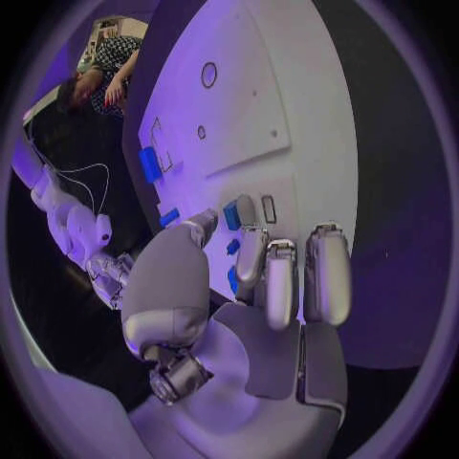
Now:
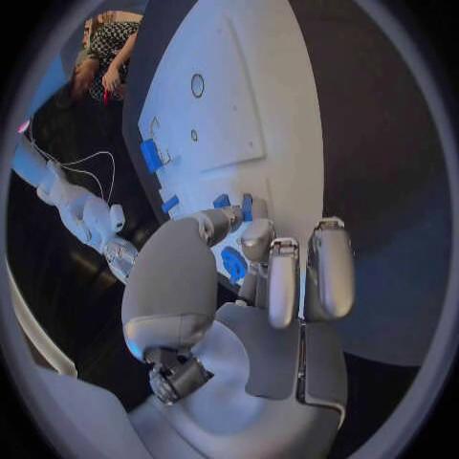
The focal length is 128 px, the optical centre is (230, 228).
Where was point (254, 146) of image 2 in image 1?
[279, 135]
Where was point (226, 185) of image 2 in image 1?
[237, 188]
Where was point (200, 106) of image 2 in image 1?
[211, 97]
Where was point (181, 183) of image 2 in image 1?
[182, 193]
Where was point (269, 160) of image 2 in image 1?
[293, 151]
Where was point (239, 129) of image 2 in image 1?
[259, 117]
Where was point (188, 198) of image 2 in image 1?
[190, 209]
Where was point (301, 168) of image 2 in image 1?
[332, 160]
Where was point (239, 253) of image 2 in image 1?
hidden
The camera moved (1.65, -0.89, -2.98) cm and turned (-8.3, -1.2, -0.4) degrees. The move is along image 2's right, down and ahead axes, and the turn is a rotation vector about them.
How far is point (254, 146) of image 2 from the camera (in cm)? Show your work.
Same point in image 1: (279, 135)
Lens distortion: too large to triangulate
Depth: about 10.3 cm
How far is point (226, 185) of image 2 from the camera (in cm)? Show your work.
Same point in image 1: (237, 188)
Lens distortion: too large to triangulate
Depth: about 15.5 cm
